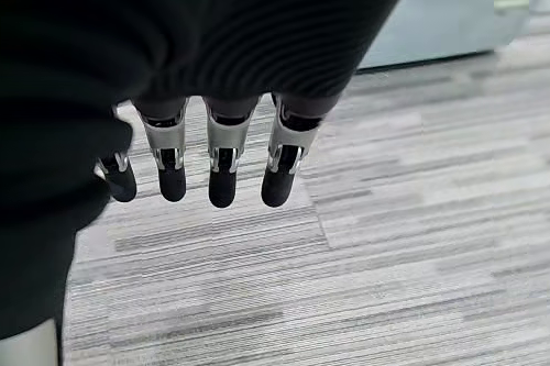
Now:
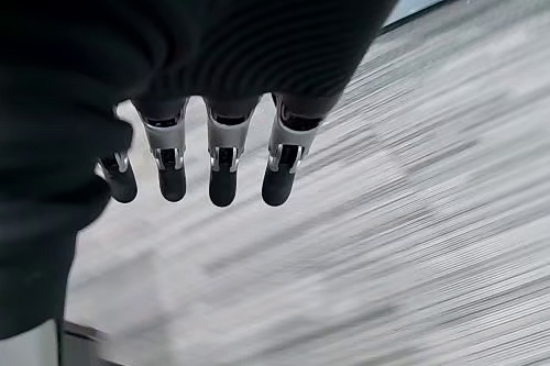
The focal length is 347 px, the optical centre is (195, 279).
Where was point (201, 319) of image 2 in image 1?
[102, 293]
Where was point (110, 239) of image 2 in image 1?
hidden
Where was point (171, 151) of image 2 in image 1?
on the gripper
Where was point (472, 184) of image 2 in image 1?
[359, 225]
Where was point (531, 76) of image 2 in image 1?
[418, 153]
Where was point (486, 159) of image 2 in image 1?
[373, 209]
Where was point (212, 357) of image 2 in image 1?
[106, 334]
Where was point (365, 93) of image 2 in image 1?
hidden
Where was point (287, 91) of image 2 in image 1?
on the gripper
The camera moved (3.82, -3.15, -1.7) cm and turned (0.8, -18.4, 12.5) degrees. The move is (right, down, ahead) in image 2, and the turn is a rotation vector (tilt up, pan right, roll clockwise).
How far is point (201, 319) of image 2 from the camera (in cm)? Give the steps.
Match in image 1: (102, 293)
Lens distortion: small
Corrected for the turn = (102, 293) rotated by (-0.8, 18.4, -12.5) degrees = (220, 305)
Shift in x = 220 − 201 = 19 px
Pixels from centre = 220 − 195 = 25 px
Depth = (focal length × move right − pixels from centre × move ahead) ÷ shift = (347 × 3.82 − 25 × (-1.7)) ÷ 19 = (1325.54 − (-42.5)) ÷ 19 = 1368.04 ÷ 19 = 72.0 cm
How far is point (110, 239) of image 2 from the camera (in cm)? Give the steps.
Match in image 1: hidden, so can't triangulate
Depth ≈ 92.8 cm
